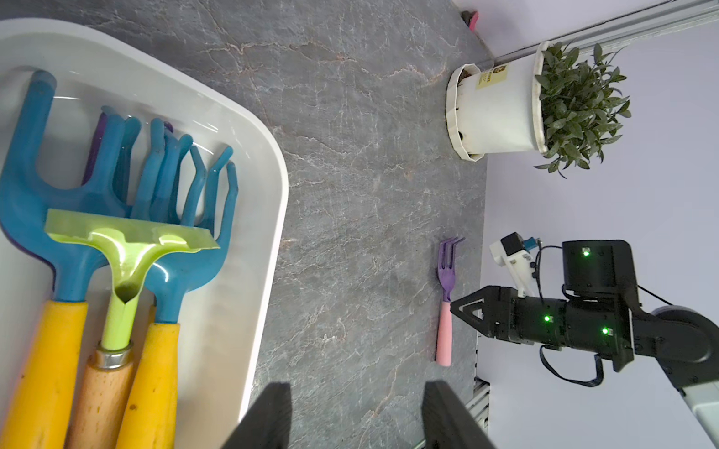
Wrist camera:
The distance from the camera to the spot at x=300, y=296 comes out to 32.0 cm.
Out of the spot at x=296, y=258 and the spot at x=482, y=278, closest to the camera is the spot at x=296, y=258.
The range from the camera to the spot at x=410, y=398 is 48.2 cm.
From the camera's viewpoint, the closer of the spot at x=229, y=197 and the spot at x=183, y=147 is the spot at x=183, y=147.
Looking through the camera, the spot at x=711, y=32 is about 53.0 cm away.
From the spot at x=300, y=296 to the spot at x=711, y=32 it is 78.1 cm.
